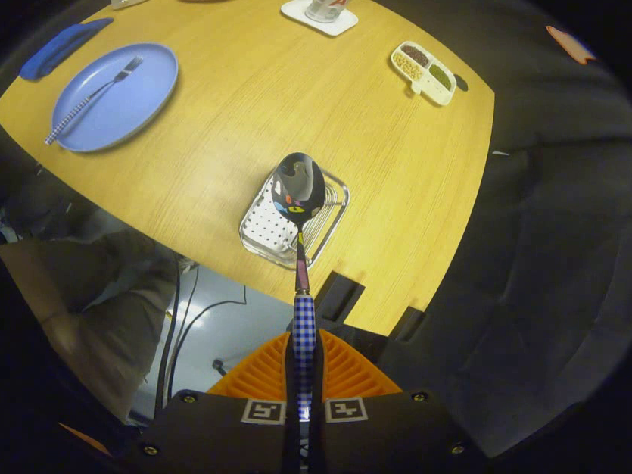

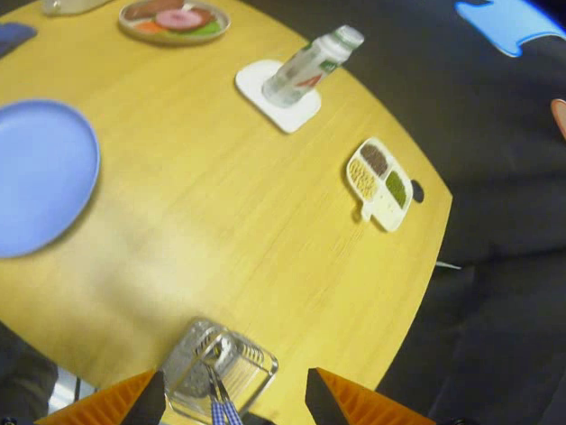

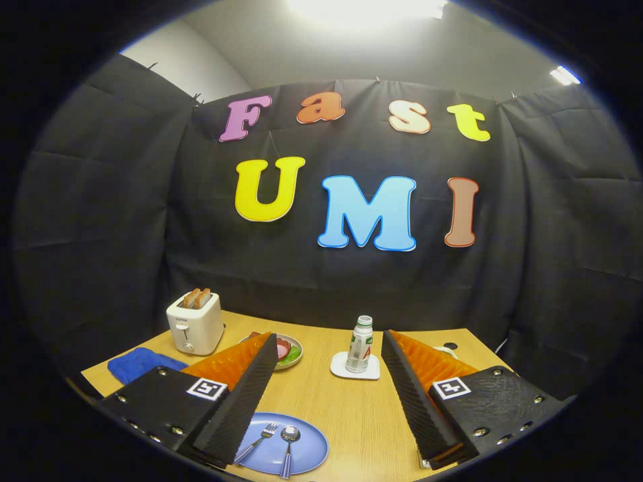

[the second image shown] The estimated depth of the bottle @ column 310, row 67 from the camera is 34cm.
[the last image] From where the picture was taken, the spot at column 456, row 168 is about 65cm away.
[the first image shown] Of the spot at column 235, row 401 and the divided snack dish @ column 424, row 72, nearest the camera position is the spot at column 235, row 401.
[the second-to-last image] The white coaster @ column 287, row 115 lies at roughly 43cm from the camera.
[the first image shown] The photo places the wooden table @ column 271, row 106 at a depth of 27cm.
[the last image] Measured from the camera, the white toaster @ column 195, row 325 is 42cm away.
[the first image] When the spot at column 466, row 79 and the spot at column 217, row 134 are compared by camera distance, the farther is the spot at column 466, row 79.
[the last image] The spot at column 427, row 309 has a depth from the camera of 69cm.
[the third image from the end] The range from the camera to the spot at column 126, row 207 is 23cm.
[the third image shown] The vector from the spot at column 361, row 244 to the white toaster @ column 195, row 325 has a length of 58cm.
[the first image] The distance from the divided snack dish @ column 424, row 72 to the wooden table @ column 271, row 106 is 32cm.
